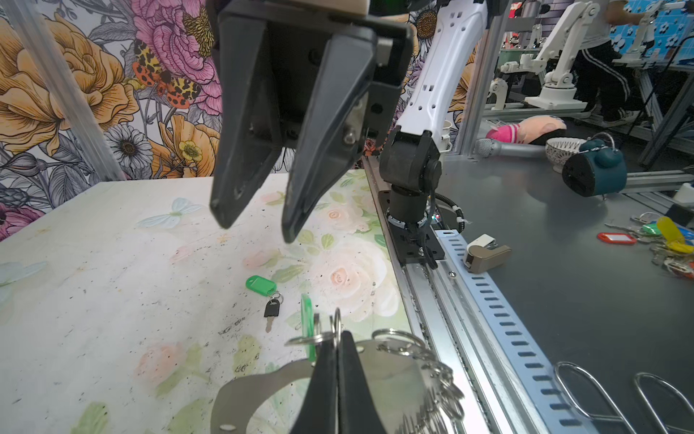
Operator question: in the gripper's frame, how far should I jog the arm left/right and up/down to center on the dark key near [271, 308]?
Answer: left by 0.087 meters / down by 0.160 meters
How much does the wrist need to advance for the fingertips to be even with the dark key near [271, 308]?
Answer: 0.165 meters
